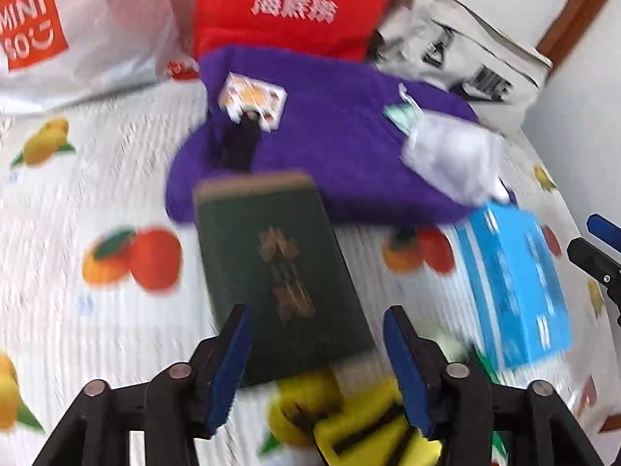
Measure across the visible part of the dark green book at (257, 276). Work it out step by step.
Physical size ≈ 7.6 cm
Opposite edges: (209, 293), (339, 248)
Size in the image = √((339 - 209)² + (293 - 248)²) = 138 px
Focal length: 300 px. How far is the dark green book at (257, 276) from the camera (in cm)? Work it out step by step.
Distance = focal length · physical size / size in the image = 300 · 7.6 / 138 = 16.5 cm
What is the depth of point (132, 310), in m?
0.177
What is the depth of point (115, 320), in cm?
16.9
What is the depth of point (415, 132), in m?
0.288
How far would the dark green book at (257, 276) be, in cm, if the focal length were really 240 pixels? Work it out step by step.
Distance = focal length · physical size / size in the image = 240 · 7.6 / 138 = 13.2 cm
